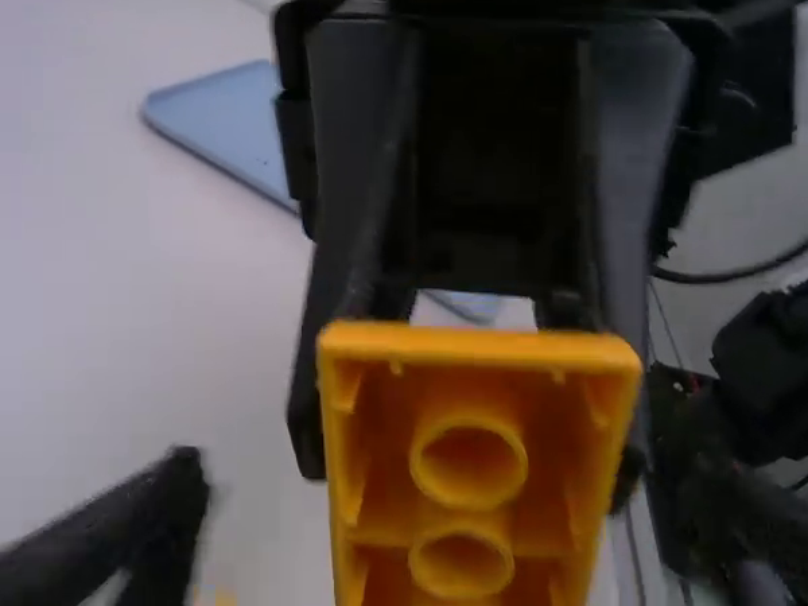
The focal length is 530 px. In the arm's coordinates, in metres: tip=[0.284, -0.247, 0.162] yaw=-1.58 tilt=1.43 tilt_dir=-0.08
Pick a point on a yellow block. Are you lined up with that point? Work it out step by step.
Yellow block: at (473, 466)
Where the gripper would land, going straight down: (445, 478)
Offset right in the image ≈ -0.014 m, ignoring height (the point only appears right of the landing spot because of the viewpoint)
Offset up in the image ≈ -0.024 m, ignoring height (the point only appears above the landing spot because of the viewpoint)
Image right, in the arm's axes = (cos(yaw), sin(yaw)) = (cos(-1.58), sin(-1.58)) = (-0.009, -1.000)
Image up, in the arm's axes = (-sin(yaw), cos(yaw)) = (1.000, -0.009)
Move = offset right * image right + offset up * image up = -0.014 * (-0.009, -1.000) + (-0.024) * (1.000, -0.009) = (-0.024, 0.014) m
Goal = tip + move = (0.284, -0.247) + (-0.024, 0.014) = (0.260, -0.233) m
Length of the move = sqrt((-0.024)^2 + 0.014^2) = 0.028 m
Lined up (within 0.02 m)? 0.028 >= 0.02, so no
